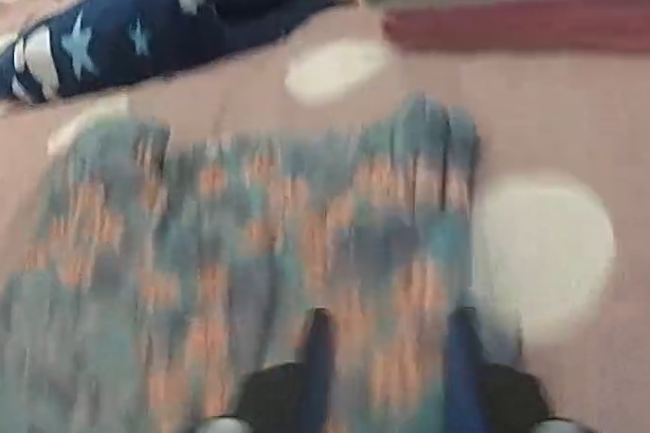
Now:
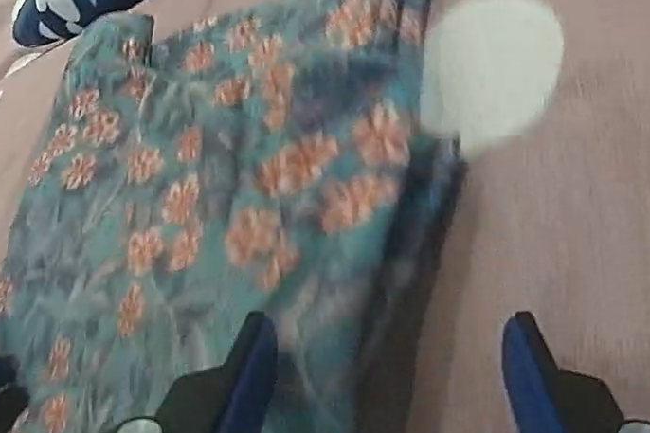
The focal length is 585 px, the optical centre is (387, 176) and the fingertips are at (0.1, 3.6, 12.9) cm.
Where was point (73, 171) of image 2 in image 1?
[71, 269]
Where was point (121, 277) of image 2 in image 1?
[144, 414]
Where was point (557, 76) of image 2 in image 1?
[608, 270]
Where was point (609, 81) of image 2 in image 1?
out of view
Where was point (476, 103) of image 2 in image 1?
[525, 285]
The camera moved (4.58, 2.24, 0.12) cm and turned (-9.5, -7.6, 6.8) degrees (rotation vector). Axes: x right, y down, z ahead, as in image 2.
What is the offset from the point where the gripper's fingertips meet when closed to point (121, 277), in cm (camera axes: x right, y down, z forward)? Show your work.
In image 1: (144, 414)
Lens distortion: noticeable, but triangulation still works here
Without the rotation = (144, 414) rotated by (9.5, 7.6, -6.8) degrees = (262, 320)
Parallax in x = 262 - 121 = 141 px
Pixels from centre = 262 - 387 = -125 px
Depth = (focal length * move right - pixels from centre * move ahead) / parallax = (585 * 4.58 - (-125) * 0.12) / 141 = (2679.3 - (-15)) / 141 = 2694.3 / 141 = 19.1 cm
Right of the camera: about -9.5 cm
Down from the camera: about 3.6 cm
From the fingertips = (right, down, depth) - fingertips = (-9.5, 3.6, 19.1) - (0.1, 3.6, 12.9) = (-9.6, 0.0, 6.2) cm
Is that point where the fingertips would close? no
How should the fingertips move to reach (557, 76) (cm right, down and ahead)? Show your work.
In image 1: (608, 270)
Lens distortion: noticeable, but triangulation still works here
Without the rotation = (608, 270) rotated by (9.5, 7.6, -6.8) degrees = (704, 142)
Parallax in x = 704 - 557 = 147 px
Pixels from centre = 704 - 387 = 317 px
Depth = (focal length * move right - pixels from centre * move ahead) / parallax = (585 * 4.58 - 317 * 0.12) / 147 = (2679.3 - 38.04) / 147 = 2641.26 / 147 = 18.0 cm
Right of the camera: about 5.4 cm
Down from the camera: about -3.2 cm
From the fingertips = (right, down, depth) - fingertips = (5.4, -3.2, 18.0) - (0.1, 3.6, 12.9) = (5.3, -6.8, 5.1) cm
Is that point where the fingertips would close? no
